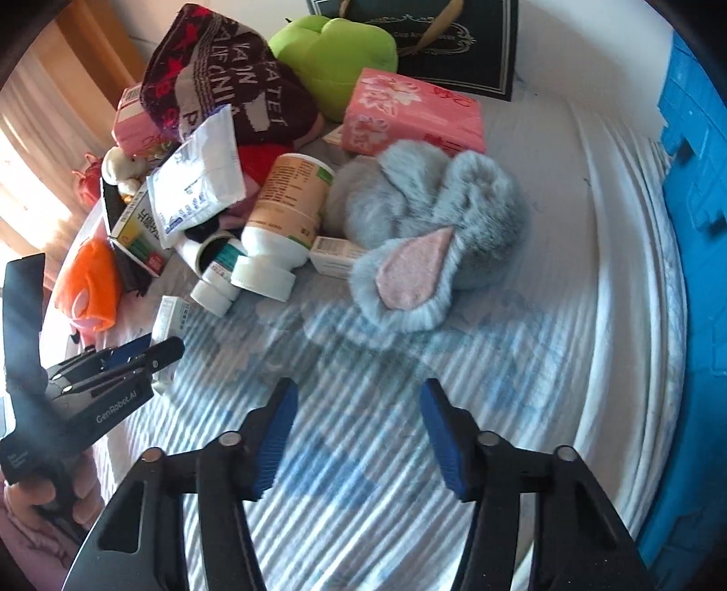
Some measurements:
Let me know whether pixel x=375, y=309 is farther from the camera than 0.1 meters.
Yes.
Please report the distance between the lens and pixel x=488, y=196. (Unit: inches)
Around 5.2 inches.
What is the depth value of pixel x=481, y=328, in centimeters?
Around 17.2 centimeters.
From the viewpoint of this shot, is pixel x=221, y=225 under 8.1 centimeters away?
No.
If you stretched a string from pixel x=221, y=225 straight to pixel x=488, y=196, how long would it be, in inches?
Around 7.7 inches.
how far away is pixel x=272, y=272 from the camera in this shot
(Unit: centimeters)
Around 18.2 centimeters.
